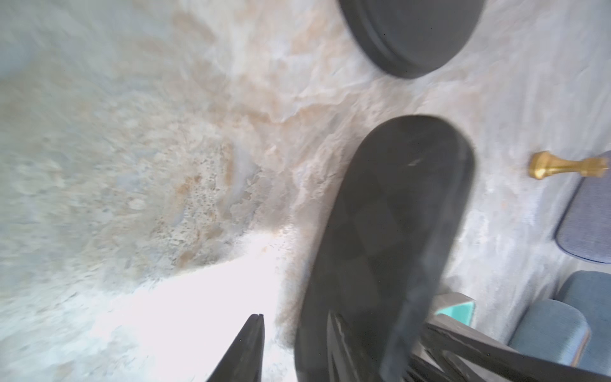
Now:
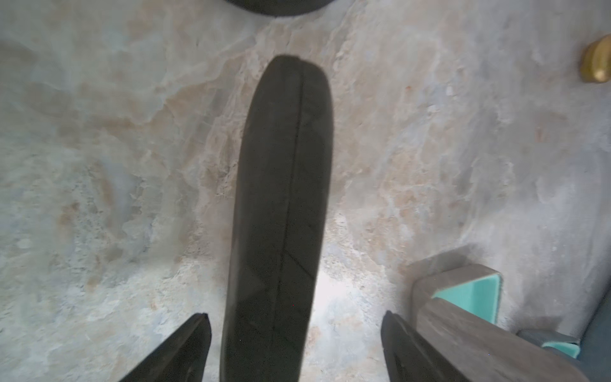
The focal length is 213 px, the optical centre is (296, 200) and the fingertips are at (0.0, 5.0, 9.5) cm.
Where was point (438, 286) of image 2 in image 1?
[439, 305]
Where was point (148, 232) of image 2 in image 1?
[249, 218]
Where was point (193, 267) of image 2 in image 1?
[274, 258]
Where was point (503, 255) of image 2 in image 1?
[470, 288]
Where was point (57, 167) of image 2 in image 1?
[195, 139]
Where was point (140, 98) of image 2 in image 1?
[282, 101]
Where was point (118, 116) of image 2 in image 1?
[260, 110]
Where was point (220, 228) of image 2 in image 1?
[305, 227]
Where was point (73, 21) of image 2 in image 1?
[254, 22]
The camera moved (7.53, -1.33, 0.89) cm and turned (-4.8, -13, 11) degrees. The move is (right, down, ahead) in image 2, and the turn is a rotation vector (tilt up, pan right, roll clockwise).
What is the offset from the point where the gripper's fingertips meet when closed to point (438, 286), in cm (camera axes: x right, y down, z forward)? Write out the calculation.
Match in image 1: (439, 305)
Lens distortion: small
With the camera's turn undone = (439, 305) rotated by (4.8, 13, -11) degrees = (537, 265)
Shift in x = 537 - 438 = 99 px
Pixels from centre = 537 - 296 = 241 px
Depth = (focal length * move right - pixels from centre * move ahead) / shift = (213 * 7.53 - 241 * 0.89) / 99 = (1603.89 - 214.49) / 99 = 1389.4 / 99 = 14.0 cm
Right of the camera ≈ 9.4 cm
Down from the camera ≈ 5.3 cm
From the fingertips = (right, down, depth) - fingertips = (9.4, 5.3, 14.0) - (0.0, 5.0, 9.5) = (9.4, 0.3, 4.5) cm
If I closed now, would that point be between the fingertips? no
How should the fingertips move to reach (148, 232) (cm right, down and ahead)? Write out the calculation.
Match in image 1: (249, 218)
Lens distortion: small
With the camera's turn undone = (249, 218) rotated by (4.8, 13, -11) degrees = (300, 204)
Shift in x = 300 - 148 = 152 px
Pixels from centre = 300 - 296 = 4 px
Depth = (focal length * move right - pixels from centre * move ahead) / shift = (213 * 7.53 - 4 * 0.89) / 152 = (1603.89 - 3.56) / 152 = 1600.33 / 152 = 10.5 cm
Right of the camera = (x - centre x) * depth / focal length = (148 - 296) * 10.5 / 213 = -7.3 cm
Down from the camera = (y - centre y) * depth / focal length = (232 - 200) * 10.5 / 213 = 1.6 cm
From the fingertips = (right, down, depth) - fingertips = (-7.3, 1.6, 10.5) - (0.0, 5.0, 9.5) = (-7.3, -3.4, 1.0) cm
If I closed now, would that point be between the fingertips? no
